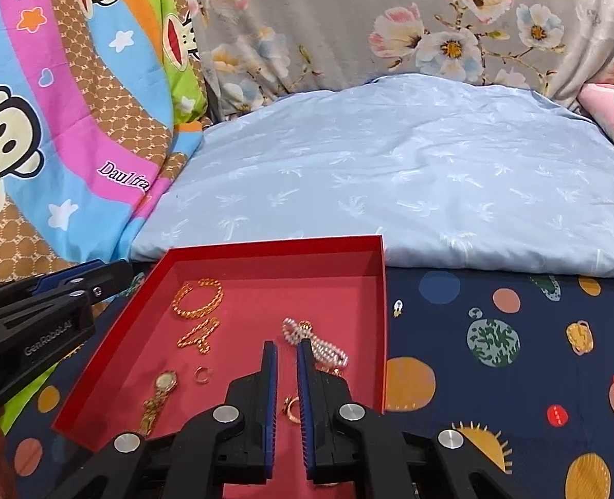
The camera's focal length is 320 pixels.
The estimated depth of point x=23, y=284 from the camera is 12.6 centimetres.
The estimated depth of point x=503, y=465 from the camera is 14.4 centimetres.
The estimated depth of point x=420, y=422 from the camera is 18.8 centimetres.
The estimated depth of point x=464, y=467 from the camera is 5.3 centimetres.
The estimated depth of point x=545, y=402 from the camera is 17.2 centimetres.
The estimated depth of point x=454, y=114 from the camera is 67.6 centimetres.
